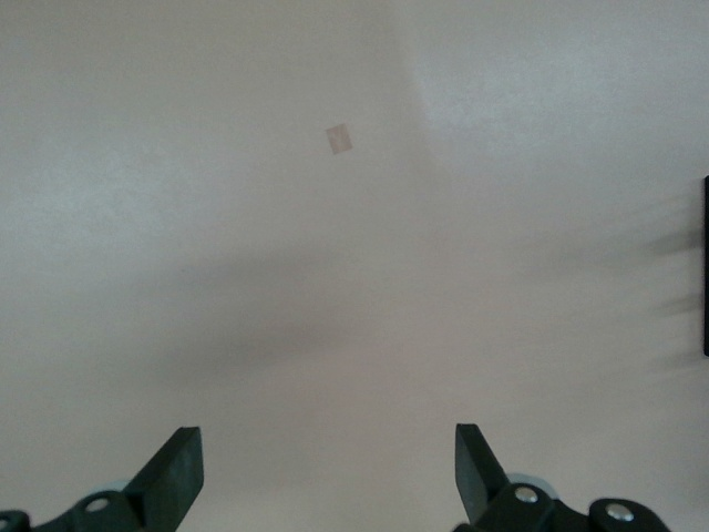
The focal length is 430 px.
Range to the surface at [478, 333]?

21.1 in

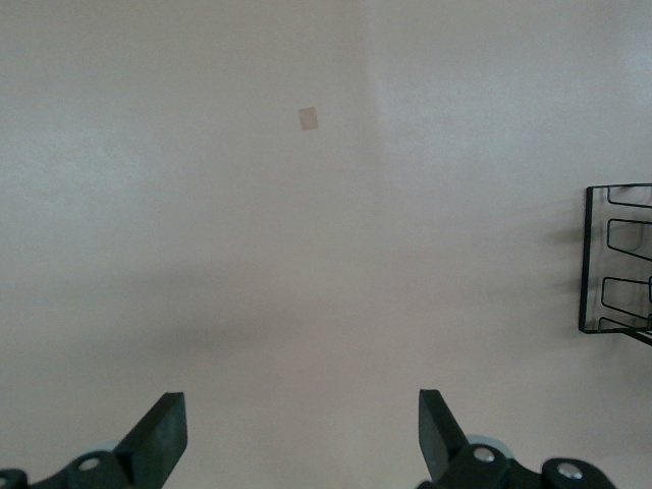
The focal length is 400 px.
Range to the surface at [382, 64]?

21.5 in

